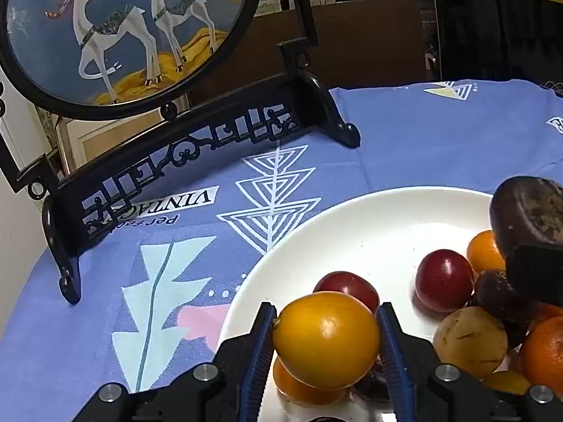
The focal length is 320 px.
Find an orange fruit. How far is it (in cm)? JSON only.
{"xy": [325, 336], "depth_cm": 9.9}
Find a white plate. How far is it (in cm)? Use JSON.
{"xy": [377, 236], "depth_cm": 24.0}
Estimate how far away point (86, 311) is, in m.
0.24
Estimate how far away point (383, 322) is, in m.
0.11
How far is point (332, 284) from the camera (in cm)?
17.8
